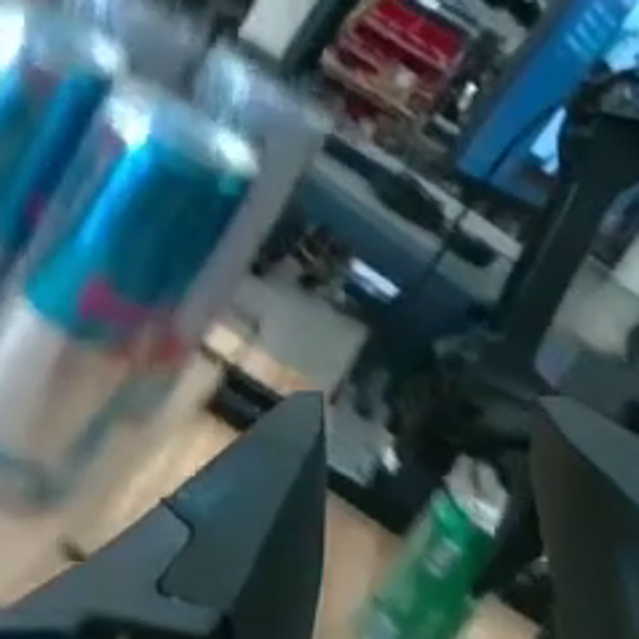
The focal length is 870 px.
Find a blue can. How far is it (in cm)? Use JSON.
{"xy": [33, 68], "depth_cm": 26.5}
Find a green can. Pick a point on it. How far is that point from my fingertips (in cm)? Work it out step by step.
Where the fingertips would meet: pixel (432, 432), depth ≈ 11.0 cm
Green can: pixel (418, 608), depth ≈ 54.1 cm
Ahead = object depth - fingertip depth = 54.1 - 11.0 = 43.1 cm
Right of the fingertips ≈ 3.1 cm
Down from the fingertips ≈ 18.6 cm
Straight-line distance = √(ahead² + right² + down²) = √(43.1² + 3.1² + 18.6²) = 47.0 cm
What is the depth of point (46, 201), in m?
0.281
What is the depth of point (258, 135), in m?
0.326
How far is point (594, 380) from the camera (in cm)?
44.3
